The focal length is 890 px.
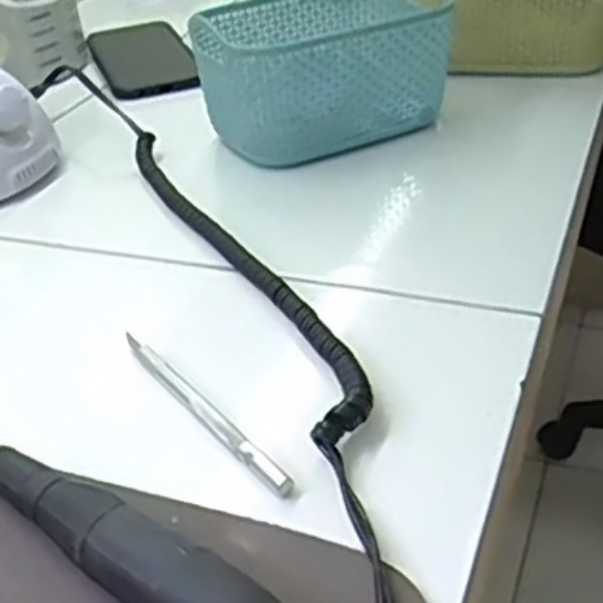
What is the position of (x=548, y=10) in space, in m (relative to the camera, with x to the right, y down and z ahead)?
(0.180, -0.213, 0.661)

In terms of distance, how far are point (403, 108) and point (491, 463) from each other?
32.1 centimetres

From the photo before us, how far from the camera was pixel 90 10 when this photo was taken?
1.011 m

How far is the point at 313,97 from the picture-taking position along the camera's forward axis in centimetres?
56.0

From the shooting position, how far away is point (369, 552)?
307mm

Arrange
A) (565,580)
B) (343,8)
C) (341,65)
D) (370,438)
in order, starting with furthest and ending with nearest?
1. (565,580)
2. (343,8)
3. (341,65)
4. (370,438)

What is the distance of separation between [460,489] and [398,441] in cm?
3.5

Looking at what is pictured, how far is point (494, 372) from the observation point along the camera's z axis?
1.284ft

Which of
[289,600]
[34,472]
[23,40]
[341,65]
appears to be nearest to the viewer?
[289,600]

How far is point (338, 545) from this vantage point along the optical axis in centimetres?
31.1

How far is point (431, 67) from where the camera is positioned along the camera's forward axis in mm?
594

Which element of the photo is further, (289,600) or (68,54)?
(68,54)

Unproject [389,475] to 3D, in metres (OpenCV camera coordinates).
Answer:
(0.033, 0.066, 0.341)

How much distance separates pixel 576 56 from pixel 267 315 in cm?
39.1

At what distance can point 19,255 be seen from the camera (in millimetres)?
527

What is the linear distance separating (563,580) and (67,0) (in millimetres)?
1040

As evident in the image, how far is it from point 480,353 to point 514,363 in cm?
1.6

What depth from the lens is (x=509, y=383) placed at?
384 mm

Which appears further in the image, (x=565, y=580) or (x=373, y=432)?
(x=565, y=580)

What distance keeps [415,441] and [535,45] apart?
432 millimetres

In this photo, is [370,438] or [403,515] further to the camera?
[370,438]

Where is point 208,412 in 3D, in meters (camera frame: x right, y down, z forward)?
(-0.039, 0.046, 0.370)

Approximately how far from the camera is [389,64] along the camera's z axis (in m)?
0.573
